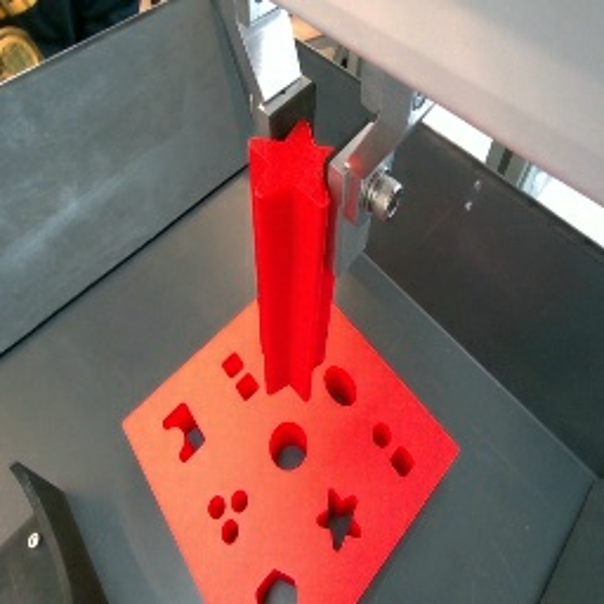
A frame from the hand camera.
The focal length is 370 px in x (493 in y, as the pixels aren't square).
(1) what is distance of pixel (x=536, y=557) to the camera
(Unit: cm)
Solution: It's 34.3 cm away.
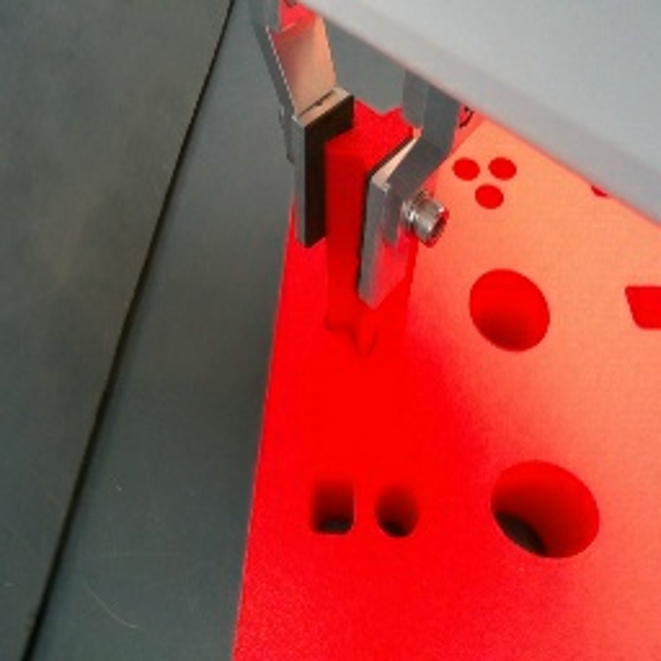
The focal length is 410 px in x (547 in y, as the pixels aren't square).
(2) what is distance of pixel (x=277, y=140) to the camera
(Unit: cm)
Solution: It's 33.7 cm away.
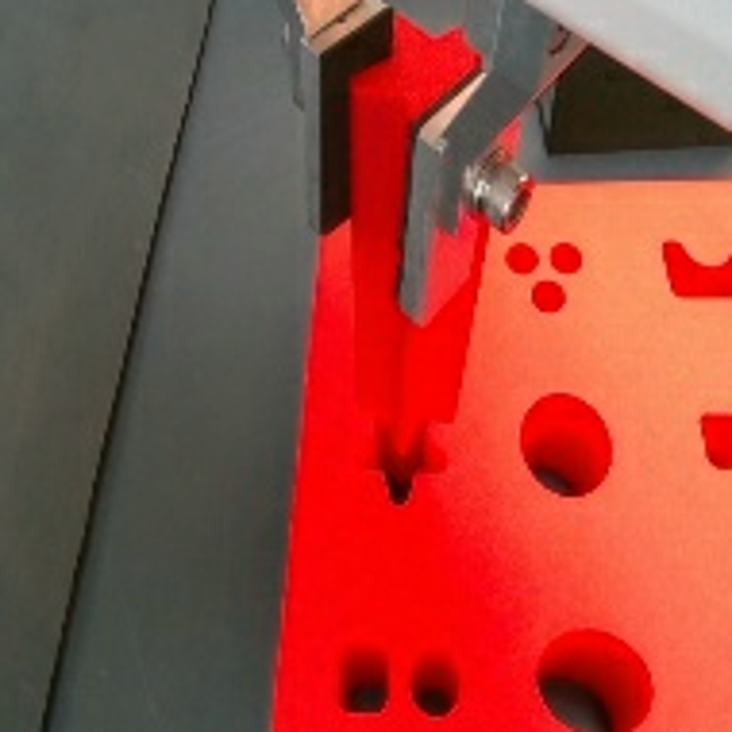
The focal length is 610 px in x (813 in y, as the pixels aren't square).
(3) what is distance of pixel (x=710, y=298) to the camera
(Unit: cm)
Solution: It's 27.0 cm away.
